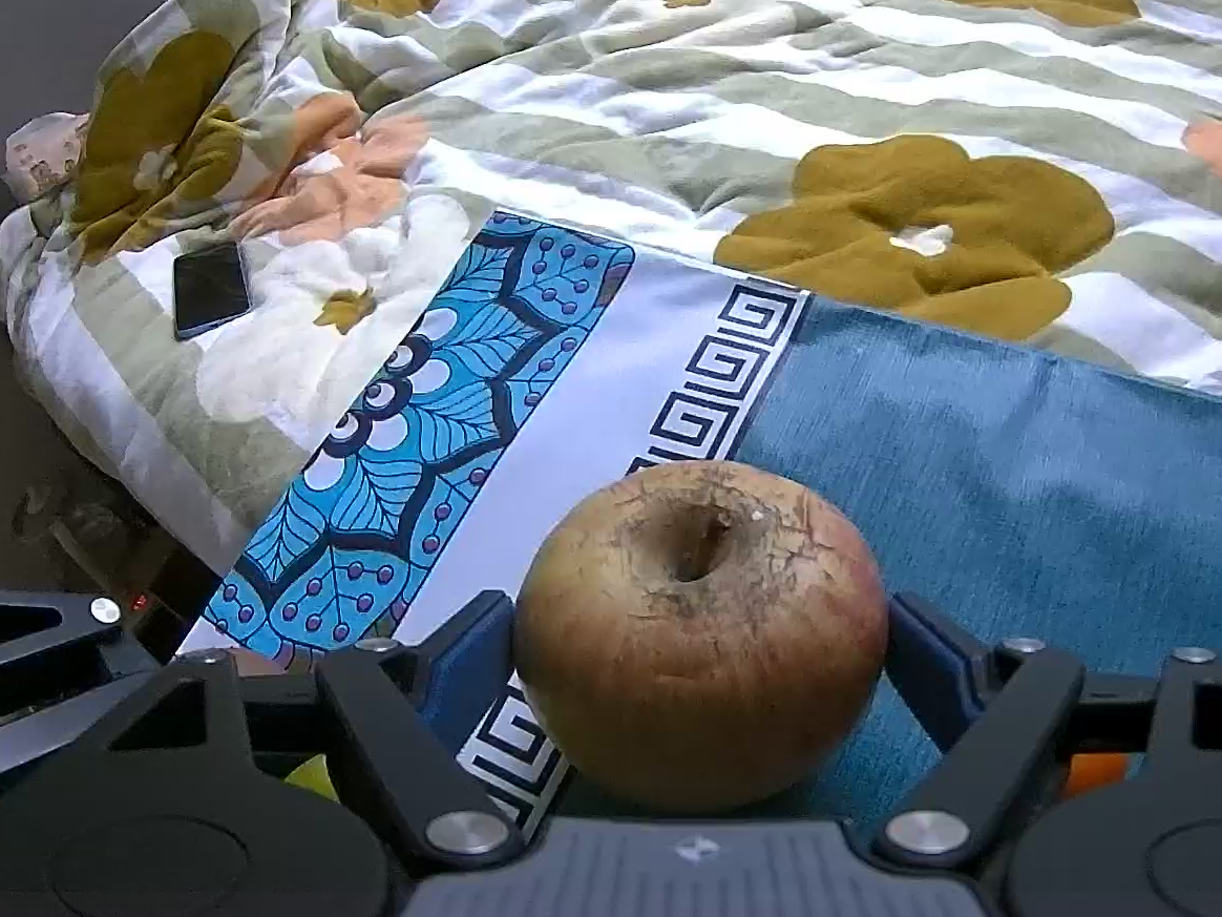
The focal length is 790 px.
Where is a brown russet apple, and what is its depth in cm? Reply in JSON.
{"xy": [703, 616], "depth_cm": 11.3}
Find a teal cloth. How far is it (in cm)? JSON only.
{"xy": [1123, 520], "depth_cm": 18.9}
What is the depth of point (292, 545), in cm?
21.7
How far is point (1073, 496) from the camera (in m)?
0.196
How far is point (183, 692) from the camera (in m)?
0.074
